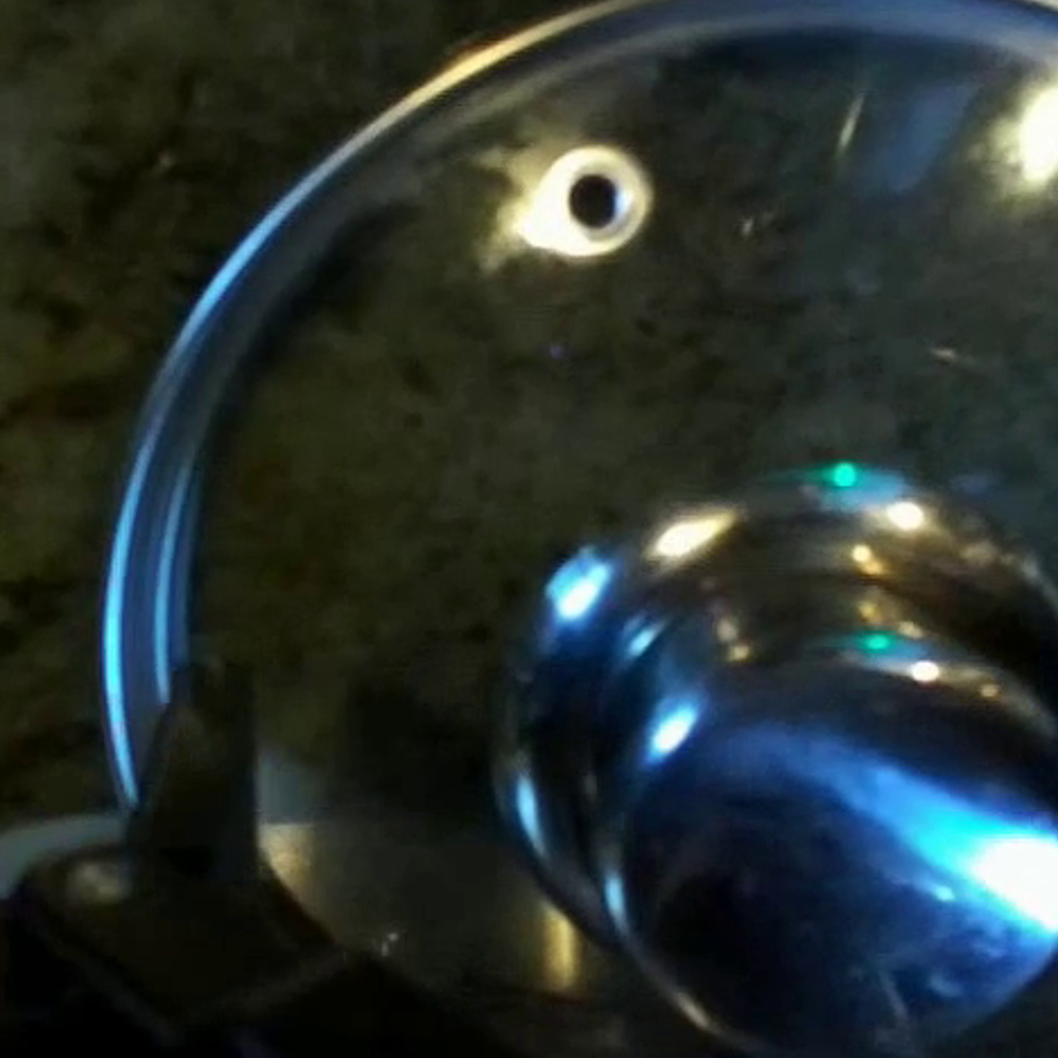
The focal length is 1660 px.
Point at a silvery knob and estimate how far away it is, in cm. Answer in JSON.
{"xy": [844, 833], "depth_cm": 14.6}
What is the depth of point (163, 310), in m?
0.184
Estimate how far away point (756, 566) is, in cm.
15.8
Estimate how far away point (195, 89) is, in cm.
17.6
